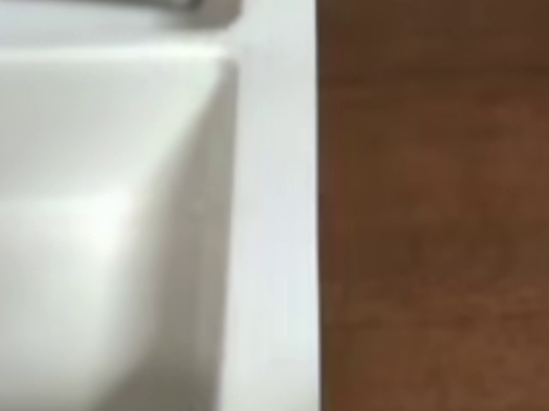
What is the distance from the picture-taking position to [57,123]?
0.222m

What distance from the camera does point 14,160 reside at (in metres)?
0.232

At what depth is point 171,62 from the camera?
0.673ft

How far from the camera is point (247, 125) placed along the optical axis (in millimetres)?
189

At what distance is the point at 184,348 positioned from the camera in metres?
0.217

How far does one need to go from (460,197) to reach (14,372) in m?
0.126

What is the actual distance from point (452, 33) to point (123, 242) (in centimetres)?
12.2

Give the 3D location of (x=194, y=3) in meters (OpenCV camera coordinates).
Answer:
(-0.025, -0.064, 0.281)

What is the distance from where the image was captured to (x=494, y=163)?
0.794ft

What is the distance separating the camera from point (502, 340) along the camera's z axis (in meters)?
0.211

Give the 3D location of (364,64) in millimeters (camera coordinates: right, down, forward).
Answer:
(28, -43, 265)

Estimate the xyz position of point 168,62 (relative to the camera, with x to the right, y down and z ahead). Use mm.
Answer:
(-25, -33, 205)

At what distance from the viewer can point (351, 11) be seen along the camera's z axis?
278mm

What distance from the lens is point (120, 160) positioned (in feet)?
0.758

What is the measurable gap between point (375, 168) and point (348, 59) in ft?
0.139
